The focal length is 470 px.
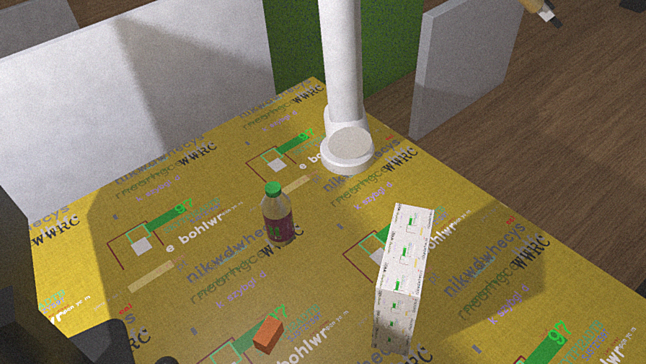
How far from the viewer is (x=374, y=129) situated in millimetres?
1169

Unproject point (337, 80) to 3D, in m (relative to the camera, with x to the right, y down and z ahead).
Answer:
(0.029, -0.197, 0.905)

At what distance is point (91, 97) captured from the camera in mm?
1190

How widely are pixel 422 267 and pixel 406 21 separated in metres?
1.945

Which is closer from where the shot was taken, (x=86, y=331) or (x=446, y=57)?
(x=86, y=331)

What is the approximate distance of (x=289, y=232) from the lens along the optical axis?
3.026ft

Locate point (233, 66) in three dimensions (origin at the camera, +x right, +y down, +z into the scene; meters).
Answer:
(-0.275, -0.352, 1.429)

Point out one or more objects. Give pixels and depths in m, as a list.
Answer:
- box [401,278]: 0.652 m
- bottle [277,215]: 0.869 m
- block [268,334]: 0.780 m

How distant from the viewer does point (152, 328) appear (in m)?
0.834

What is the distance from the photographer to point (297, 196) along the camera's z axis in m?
1.030

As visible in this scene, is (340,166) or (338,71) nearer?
(338,71)

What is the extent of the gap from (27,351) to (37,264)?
404mm

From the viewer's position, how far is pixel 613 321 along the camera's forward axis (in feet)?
2.639

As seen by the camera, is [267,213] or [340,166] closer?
[267,213]

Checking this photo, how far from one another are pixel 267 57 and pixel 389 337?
1.031m

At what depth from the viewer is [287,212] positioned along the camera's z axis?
2.884 ft

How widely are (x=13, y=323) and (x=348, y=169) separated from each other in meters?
0.682

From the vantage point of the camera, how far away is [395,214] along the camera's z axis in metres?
0.730
